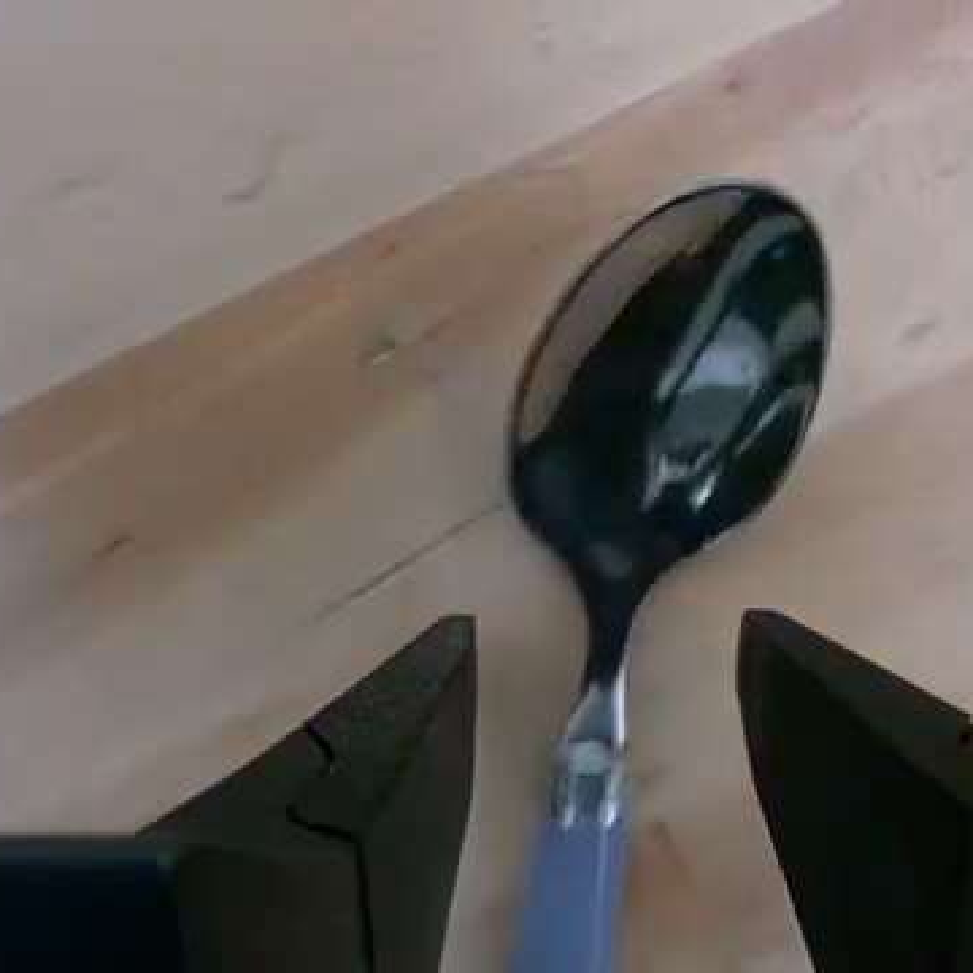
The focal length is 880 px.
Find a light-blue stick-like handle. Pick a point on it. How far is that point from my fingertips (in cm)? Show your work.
Where the fingertips would meet: at (613, 648), depth: about 11.0 cm
Light-blue stick-like handle: at (568, 914), depth: about 12.3 cm
Ahead = object depth - fingertip depth = 12.3 - 11.0 = 1.3 cm
Right of the fingertips: about -0.5 cm
Down from the fingertips: about 4.0 cm
Distance = sqrt(ahead^2 + right^2 + down^2) = sqrt(1.3^2 + (-0.5)^2 + 4.0^2) = 4.2 cm
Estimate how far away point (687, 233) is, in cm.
9.4
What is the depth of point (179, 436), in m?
0.105
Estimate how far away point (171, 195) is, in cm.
9.6
